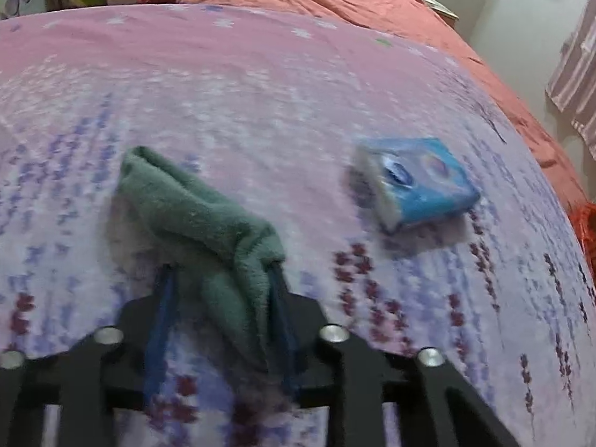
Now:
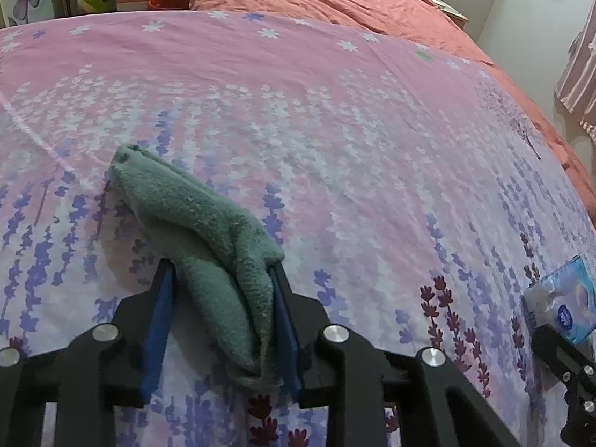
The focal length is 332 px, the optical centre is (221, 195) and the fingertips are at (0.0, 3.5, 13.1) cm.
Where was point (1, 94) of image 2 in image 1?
out of view
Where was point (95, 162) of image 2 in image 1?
[44, 136]
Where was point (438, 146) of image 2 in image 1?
[378, 123]
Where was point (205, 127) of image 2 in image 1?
[143, 106]
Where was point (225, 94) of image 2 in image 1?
[166, 78]
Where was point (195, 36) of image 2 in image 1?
[148, 27]
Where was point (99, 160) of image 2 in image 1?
[48, 134]
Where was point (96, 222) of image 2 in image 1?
[38, 184]
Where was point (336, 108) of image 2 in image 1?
[273, 87]
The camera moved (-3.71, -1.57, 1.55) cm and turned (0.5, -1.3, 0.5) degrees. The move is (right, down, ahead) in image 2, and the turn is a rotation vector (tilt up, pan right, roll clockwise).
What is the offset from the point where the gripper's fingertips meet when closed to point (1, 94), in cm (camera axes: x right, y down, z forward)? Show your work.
In image 1: out of view, so can't triangulate
Depth: about 20.4 cm
Right of the camera: about -16.8 cm
Down from the camera: about -7.7 cm
From the fingertips = (right, down, depth) - fingertips = (-16.8, -7.7, 20.4) - (0.0, 3.5, 13.1) = (-16.8, -11.2, 7.3) cm
Between the fingers? no
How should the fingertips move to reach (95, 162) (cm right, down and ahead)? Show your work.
In image 1: (44, 136)
Lens distortion: too large to triangulate
Depth: about 16.5 cm
Right of the camera: about -6.6 cm
Down from the camera: about -1.7 cm
From the fingertips = (right, down, depth) - fingertips = (-6.6, -1.7, 16.5) - (0.0, 3.5, 13.1) = (-6.6, -5.2, 3.4) cm
Between the fingers? no
